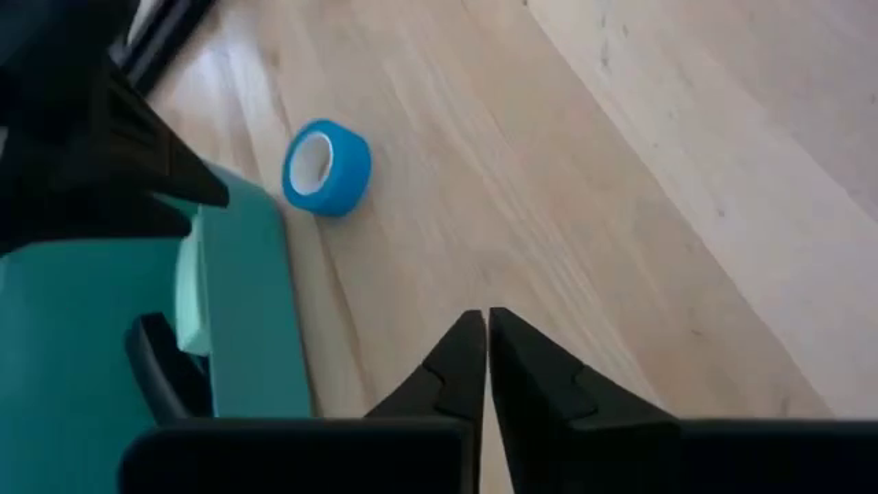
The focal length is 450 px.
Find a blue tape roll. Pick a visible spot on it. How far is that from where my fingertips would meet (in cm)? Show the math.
Where the fingertips would meet: pixel (484, 326), depth ~ 10.9 cm
Blue tape roll: pixel (327, 165), depth ~ 29.9 cm
Forward = object depth - fingertip depth = 29.9 - 10.9 = 19.0 cm
Right of the fingertips ~ -8.8 cm
Down from the fingertips ~ -7.6 cm
Straight-line distance = sqrt(forward**2 + right**2 + down**2) = sqrt(19.0**2 + (-8.8)**2 + (-7.6)**2) = 22.3 cm
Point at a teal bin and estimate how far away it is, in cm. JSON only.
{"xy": [80, 286], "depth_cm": 33.0}
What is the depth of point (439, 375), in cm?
7.0
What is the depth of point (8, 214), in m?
0.160
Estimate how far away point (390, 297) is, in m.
0.269
